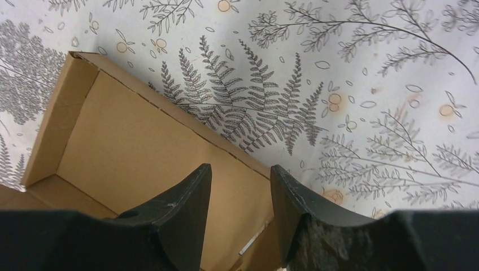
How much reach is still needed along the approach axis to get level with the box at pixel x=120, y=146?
about 0.054 m

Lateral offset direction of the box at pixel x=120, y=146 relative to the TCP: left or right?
left

